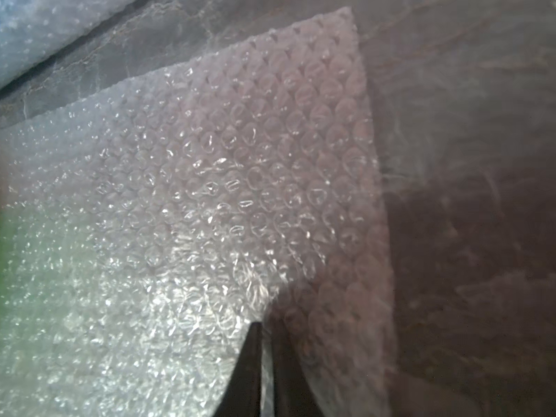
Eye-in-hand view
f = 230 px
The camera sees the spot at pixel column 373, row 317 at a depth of 91 millimeters.
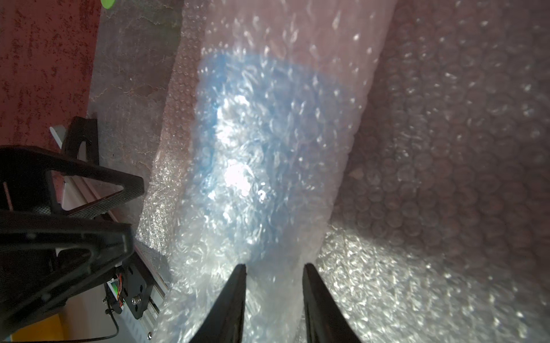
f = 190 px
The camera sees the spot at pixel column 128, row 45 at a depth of 302 millimeters.
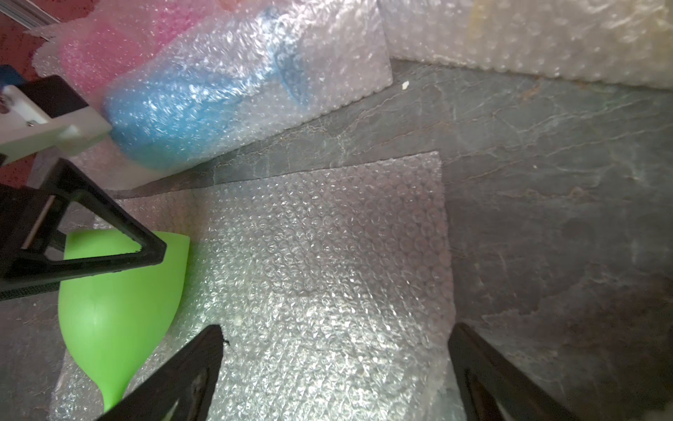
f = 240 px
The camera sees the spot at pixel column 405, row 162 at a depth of 184 millimeters.
